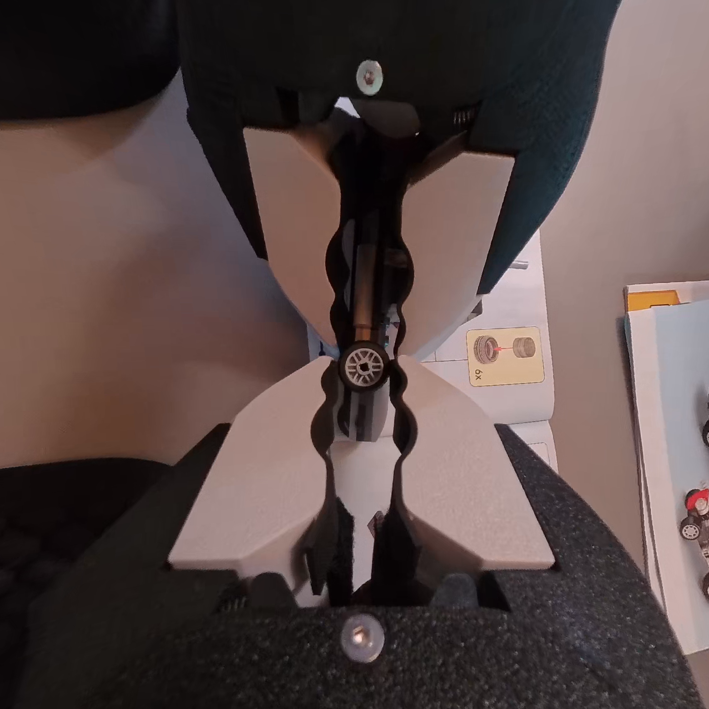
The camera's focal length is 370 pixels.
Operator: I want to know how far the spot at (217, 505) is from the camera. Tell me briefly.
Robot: It's 7.2 centimeters away.
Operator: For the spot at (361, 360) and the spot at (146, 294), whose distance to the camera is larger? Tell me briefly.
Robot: That's the spot at (146, 294).
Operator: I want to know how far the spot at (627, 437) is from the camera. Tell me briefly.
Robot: I'd estimate 19.8 centimeters.
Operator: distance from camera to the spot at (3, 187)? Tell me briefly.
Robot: Its depth is about 17.7 centimeters.
